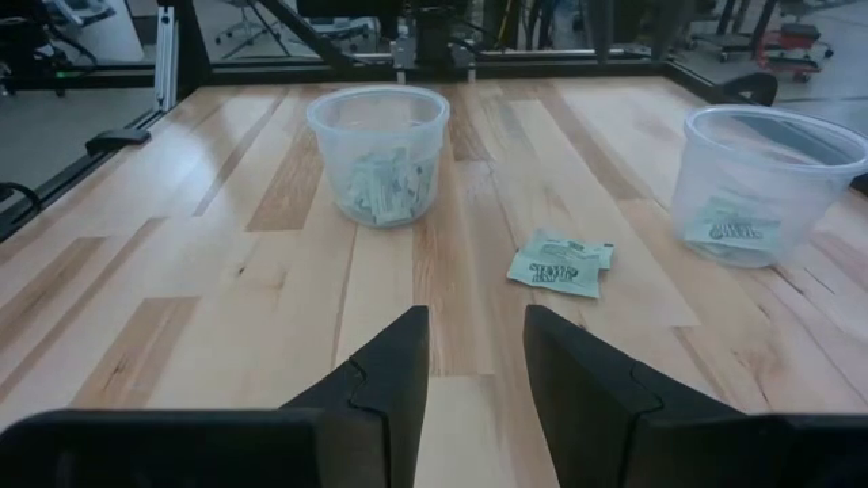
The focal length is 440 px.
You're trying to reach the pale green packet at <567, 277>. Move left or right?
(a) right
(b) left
a
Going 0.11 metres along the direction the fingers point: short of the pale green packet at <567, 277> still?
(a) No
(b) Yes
b
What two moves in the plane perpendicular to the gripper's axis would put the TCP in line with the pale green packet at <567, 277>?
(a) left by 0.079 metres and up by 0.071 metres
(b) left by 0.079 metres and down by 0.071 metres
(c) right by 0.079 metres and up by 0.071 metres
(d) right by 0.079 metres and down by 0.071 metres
d
